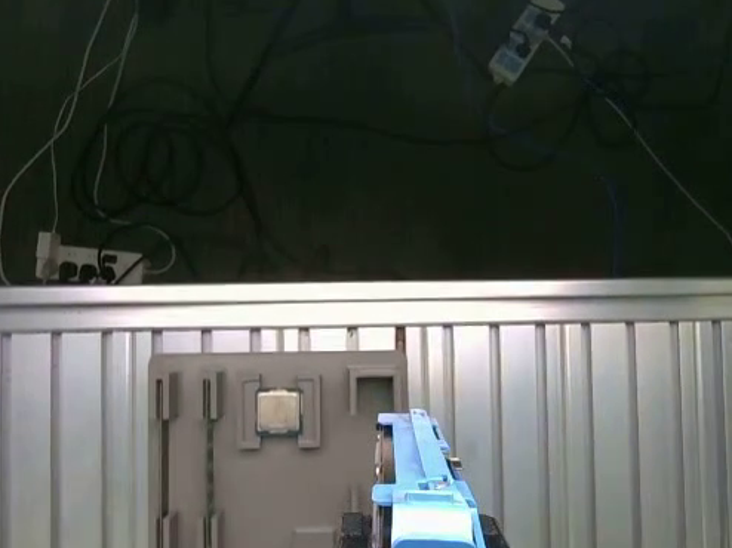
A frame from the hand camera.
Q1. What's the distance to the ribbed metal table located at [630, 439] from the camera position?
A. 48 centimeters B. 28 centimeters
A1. A. 48 centimeters

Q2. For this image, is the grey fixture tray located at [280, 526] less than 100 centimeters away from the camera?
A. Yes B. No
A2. A. Yes

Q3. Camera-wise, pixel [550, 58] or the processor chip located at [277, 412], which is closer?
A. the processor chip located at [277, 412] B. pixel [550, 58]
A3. A. the processor chip located at [277, 412]

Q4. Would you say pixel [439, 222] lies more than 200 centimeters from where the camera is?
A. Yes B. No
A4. B. No

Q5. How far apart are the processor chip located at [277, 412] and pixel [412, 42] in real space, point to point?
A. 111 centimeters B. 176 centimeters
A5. A. 111 centimeters

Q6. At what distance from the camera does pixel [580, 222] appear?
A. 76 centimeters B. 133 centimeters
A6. B. 133 centimeters

